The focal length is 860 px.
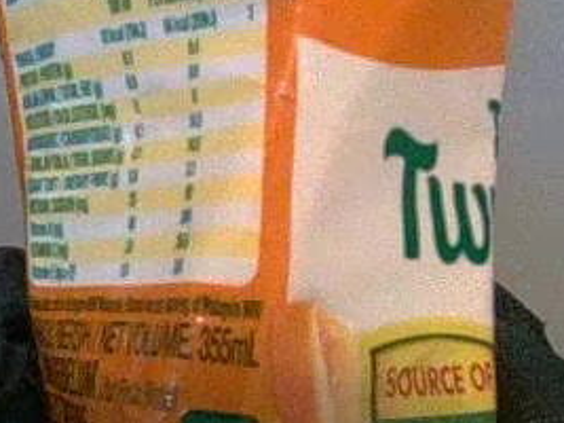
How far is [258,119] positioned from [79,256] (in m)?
0.018

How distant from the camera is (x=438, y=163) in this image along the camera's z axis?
0.221 feet

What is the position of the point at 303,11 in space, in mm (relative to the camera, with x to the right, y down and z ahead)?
(1, -14, 61)

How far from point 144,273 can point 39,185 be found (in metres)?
0.013

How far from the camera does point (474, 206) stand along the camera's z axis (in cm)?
6.9

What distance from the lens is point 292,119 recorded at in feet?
0.204

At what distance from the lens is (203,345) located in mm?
62

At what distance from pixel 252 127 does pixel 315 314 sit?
1.4cm

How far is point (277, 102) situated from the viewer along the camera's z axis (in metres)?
0.062

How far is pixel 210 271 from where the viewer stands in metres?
0.062

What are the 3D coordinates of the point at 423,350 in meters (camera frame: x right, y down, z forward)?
(0.010, 0.010, 0.065)

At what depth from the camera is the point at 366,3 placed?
0.207 feet

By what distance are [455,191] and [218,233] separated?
0.061 feet

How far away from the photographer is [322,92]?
0.205ft

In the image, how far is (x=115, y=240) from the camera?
0.065 meters

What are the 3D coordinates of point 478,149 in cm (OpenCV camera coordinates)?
(1.5, -0.5, 7.0)
